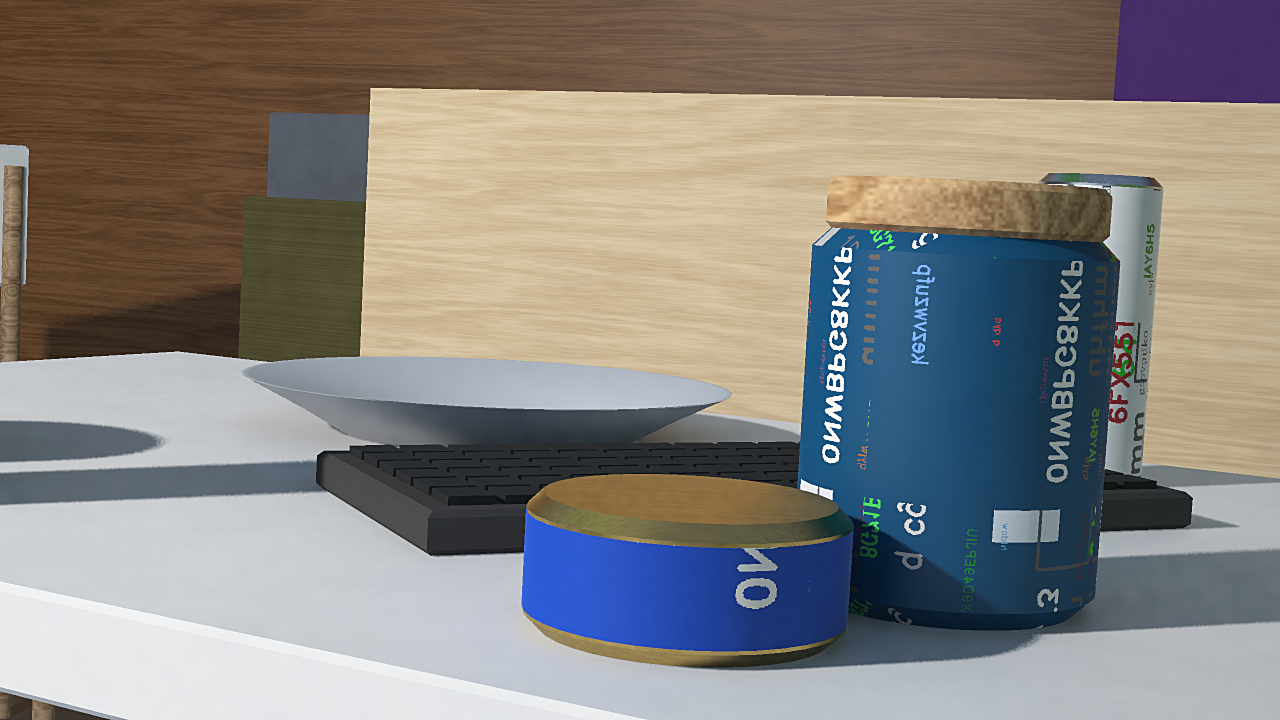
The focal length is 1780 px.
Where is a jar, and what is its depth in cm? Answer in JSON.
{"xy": [962, 395], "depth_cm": 47.3}
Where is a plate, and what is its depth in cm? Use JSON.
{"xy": [484, 391], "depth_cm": 92.3}
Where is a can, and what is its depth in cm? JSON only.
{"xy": [687, 569], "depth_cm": 42.4}
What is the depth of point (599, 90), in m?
3.210
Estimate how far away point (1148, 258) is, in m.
0.762
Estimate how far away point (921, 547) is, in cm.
47.9
